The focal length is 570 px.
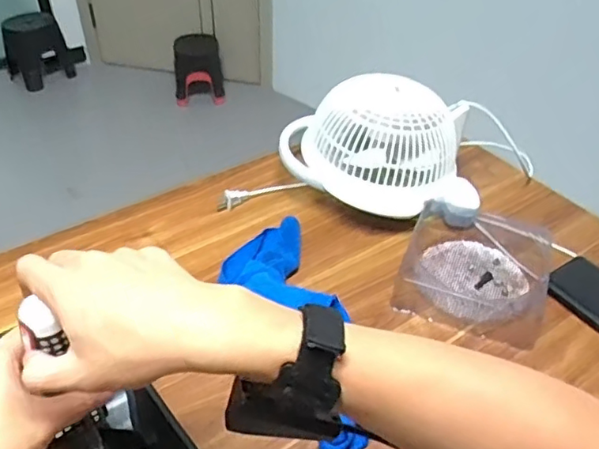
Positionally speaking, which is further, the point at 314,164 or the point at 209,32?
the point at 209,32

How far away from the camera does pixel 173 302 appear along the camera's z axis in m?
0.325

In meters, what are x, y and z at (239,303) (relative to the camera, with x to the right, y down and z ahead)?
(-0.035, 0.046, 0.337)

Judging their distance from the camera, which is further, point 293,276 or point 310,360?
point 293,276

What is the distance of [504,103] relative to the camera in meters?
1.240

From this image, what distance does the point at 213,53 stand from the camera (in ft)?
9.119

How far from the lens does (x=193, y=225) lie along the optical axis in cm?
78.9

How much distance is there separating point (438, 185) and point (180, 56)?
7.234 ft

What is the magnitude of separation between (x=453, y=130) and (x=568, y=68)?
0.316 meters

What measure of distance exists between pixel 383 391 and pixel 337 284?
39.2 centimetres

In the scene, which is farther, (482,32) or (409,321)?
(482,32)

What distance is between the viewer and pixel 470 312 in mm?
674

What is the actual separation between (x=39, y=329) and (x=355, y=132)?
51.6cm

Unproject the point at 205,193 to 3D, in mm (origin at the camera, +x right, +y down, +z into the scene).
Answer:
(-140, -46, 850)

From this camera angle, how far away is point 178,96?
2.723 metres

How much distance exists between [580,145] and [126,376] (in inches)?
37.47

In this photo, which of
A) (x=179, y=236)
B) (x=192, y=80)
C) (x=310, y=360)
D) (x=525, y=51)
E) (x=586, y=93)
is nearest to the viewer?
(x=310, y=360)

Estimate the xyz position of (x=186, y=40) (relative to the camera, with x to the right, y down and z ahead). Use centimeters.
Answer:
(-53.7, -87.6, 273.9)

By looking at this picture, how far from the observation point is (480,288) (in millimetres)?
719

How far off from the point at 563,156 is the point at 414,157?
1.605 feet

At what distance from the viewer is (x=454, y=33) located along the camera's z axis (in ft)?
4.680

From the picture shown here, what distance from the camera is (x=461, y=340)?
2.152 feet

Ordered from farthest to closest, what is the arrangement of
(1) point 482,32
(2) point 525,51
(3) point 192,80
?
(3) point 192,80 > (1) point 482,32 > (2) point 525,51
